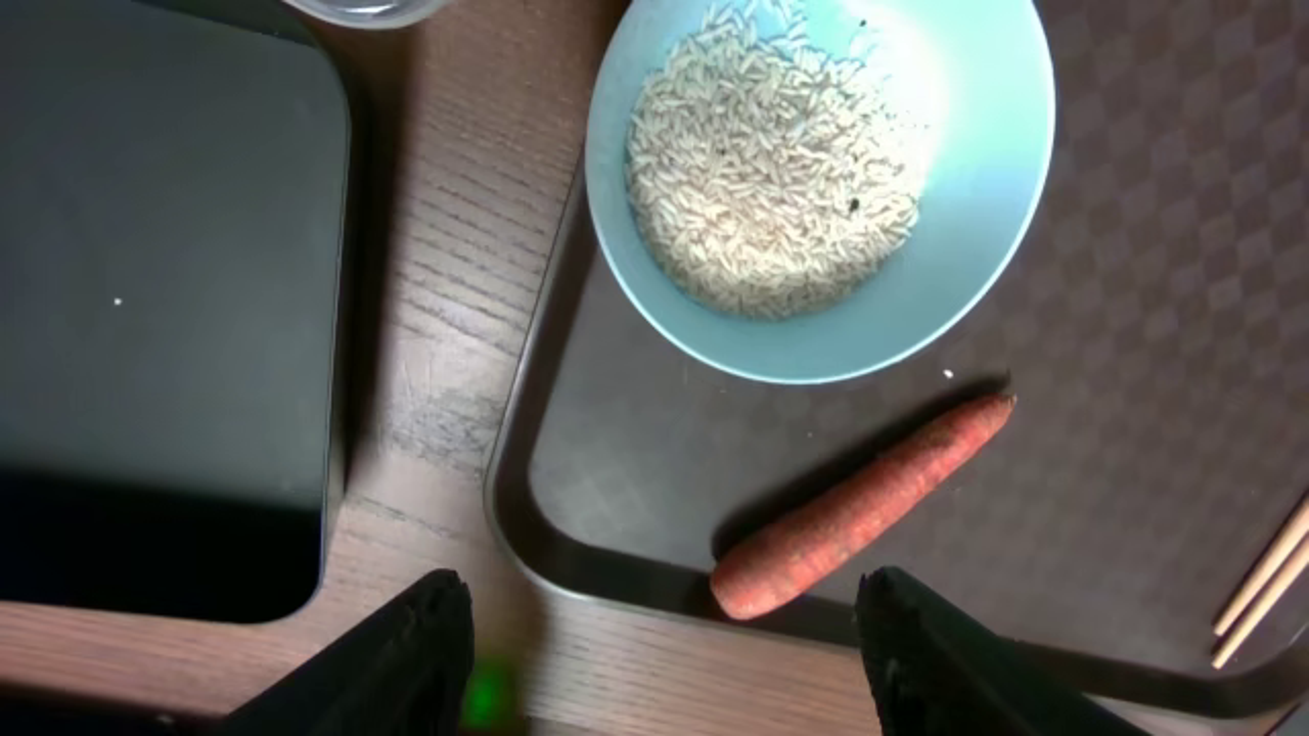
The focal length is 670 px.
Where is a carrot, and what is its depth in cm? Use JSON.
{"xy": [792, 553], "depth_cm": 24.2}
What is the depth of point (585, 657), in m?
0.29
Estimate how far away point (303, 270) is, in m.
0.21
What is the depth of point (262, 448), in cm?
23.3
